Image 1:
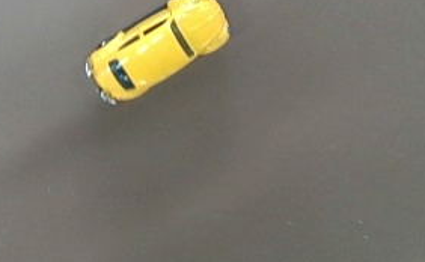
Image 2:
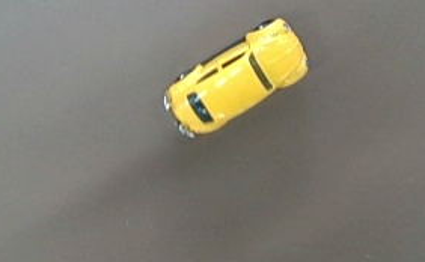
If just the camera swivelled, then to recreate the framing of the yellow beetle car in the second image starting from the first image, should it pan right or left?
Left

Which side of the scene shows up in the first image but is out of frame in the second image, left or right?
Right

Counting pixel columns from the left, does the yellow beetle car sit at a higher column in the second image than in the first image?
Yes

